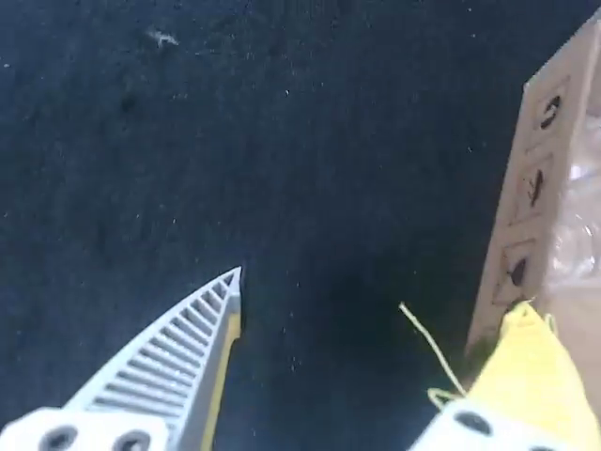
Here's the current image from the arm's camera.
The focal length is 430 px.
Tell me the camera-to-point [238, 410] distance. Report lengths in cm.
17.0 cm.
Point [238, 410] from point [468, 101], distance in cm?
16.8 cm.
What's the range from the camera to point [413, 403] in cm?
17.1 cm.
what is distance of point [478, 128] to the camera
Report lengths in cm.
19.5 cm.
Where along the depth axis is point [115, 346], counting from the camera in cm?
17.5 cm.
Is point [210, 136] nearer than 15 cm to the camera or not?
No.
